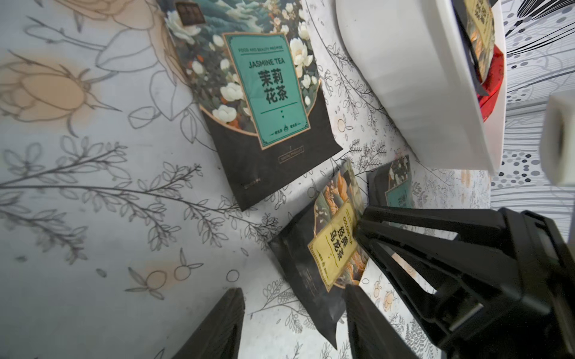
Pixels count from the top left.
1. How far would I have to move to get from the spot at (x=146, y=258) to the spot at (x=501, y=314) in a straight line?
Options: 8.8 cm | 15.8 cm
15.8 cm
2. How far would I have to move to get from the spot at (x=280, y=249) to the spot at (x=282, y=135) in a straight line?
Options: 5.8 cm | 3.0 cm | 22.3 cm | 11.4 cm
5.8 cm
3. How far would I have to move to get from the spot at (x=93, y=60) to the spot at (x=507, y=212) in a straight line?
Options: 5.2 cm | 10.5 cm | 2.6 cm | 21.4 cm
21.4 cm
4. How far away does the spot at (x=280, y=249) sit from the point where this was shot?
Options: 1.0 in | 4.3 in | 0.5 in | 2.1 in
4.3 in
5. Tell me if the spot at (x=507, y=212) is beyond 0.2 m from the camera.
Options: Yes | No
No
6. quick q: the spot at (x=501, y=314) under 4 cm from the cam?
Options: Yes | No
No
